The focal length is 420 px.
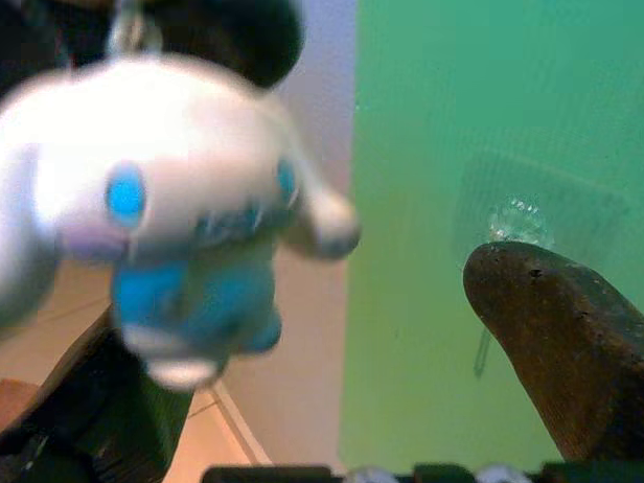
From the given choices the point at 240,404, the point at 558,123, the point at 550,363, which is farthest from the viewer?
the point at 240,404

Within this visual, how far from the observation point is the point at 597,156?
121 mm

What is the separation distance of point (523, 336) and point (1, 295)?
0.09 metres

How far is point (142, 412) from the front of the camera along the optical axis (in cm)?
6.8

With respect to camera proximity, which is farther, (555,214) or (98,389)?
(555,214)

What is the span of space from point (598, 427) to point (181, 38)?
0.09 meters

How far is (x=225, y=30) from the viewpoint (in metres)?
0.07

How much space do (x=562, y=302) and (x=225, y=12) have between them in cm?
7.5

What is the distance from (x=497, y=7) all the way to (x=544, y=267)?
0.10 m

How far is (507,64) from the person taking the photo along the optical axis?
0.440 ft

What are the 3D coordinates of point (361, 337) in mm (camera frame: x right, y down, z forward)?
(26, 65, 282)

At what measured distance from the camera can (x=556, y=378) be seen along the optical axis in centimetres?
7.1

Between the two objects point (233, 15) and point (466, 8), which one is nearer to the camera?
point (233, 15)

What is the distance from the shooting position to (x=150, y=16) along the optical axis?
60 millimetres

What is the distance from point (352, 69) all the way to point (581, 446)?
0.605ft

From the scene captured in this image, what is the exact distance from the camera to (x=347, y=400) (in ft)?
1.10

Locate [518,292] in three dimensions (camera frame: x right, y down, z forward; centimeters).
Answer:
(3.9, 1.0, 8.3)

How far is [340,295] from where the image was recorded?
11.72 inches

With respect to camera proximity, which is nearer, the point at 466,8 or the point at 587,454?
the point at 587,454

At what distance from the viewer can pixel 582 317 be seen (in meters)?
0.07

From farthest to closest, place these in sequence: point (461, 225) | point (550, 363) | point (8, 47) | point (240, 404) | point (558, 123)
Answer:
point (240, 404), point (461, 225), point (558, 123), point (550, 363), point (8, 47)

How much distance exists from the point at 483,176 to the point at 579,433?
4.27 inches

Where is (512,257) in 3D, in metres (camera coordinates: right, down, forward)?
(0.040, 0.003, 0.086)
